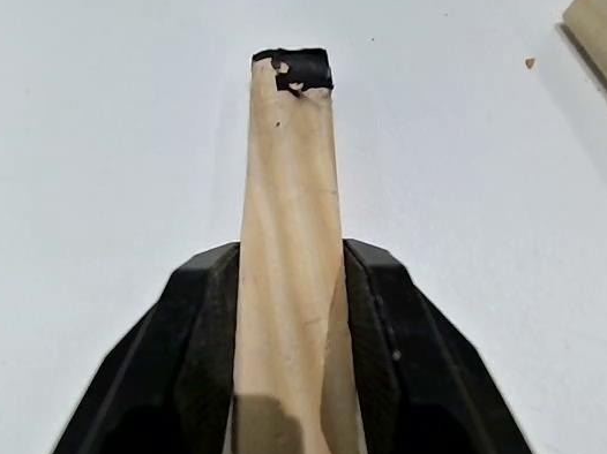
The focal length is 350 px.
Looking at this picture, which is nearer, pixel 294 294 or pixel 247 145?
pixel 294 294

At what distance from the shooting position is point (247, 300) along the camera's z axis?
8.7 cm

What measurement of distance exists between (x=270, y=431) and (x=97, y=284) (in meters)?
0.06

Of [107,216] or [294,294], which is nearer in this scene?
[294,294]

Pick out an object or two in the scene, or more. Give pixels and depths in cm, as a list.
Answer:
- short wooden stick (286, 150): 10.4 cm

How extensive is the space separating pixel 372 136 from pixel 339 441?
9.4 centimetres

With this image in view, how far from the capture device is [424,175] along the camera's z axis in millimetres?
116

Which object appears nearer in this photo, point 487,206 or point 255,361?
point 255,361

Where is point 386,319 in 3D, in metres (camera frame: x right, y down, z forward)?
(0.015, 0.017, 0.063)

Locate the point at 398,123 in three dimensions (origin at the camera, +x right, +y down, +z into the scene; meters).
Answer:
(0.034, -0.037, 0.125)

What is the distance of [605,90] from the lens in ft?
0.44

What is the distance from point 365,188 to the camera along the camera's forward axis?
113 millimetres

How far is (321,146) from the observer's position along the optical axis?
105 millimetres

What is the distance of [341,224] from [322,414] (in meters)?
0.05

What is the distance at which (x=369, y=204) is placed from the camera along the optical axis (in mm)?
111

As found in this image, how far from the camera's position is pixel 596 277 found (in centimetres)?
10.1

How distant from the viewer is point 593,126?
0.13 metres

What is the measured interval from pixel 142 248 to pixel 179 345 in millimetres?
54
